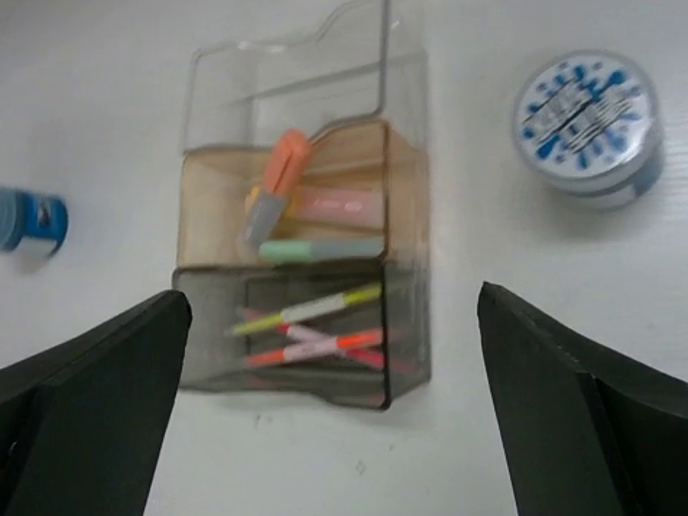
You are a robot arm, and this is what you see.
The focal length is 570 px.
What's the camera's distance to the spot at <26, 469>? Approximately 7.9 centimeters
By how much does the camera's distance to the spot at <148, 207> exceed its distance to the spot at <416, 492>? Approximately 15.7 centimeters
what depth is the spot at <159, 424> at Approximately 13.0 centimeters
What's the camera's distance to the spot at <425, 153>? Approximately 36.8 centimeters
